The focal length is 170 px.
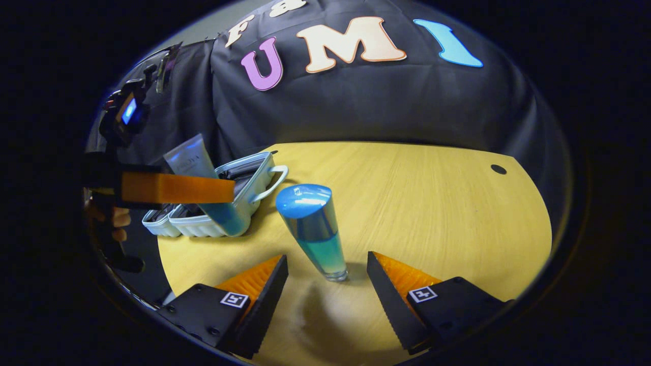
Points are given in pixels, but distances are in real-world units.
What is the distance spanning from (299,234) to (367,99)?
57.8 cm

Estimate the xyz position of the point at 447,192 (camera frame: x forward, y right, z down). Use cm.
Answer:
(27.2, 25.1, 1.1)

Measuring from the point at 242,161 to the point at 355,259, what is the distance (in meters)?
0.477

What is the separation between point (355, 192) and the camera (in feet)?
1.153

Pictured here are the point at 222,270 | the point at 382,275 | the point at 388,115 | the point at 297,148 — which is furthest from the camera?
the point at 297,148

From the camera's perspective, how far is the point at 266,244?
0.273m

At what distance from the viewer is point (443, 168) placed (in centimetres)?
34.8

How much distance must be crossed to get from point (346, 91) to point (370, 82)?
10.4cm

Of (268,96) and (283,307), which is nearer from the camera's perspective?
(283,307)

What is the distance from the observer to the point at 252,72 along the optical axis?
578 millimetres

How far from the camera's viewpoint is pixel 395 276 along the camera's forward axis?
3.82 inches

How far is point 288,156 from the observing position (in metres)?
0.654

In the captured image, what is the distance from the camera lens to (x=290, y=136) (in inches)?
30.65

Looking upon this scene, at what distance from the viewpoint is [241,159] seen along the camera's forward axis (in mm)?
493

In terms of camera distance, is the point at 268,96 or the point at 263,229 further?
the point at 268,96

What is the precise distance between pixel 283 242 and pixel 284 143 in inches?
27.72

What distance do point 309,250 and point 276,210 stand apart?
0.839 feet

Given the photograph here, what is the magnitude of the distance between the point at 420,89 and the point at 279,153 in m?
0.652

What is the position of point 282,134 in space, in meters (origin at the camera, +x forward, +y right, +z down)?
(0.794, -0.226, -0.317)

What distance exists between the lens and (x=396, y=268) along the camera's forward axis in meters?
0.109

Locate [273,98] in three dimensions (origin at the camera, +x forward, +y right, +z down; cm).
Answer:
(65.5, -25.2, -49.3)

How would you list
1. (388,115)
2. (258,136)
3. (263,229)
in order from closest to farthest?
(263,229) < (388,115) < (258,136)

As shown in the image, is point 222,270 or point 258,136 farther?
point 258,136
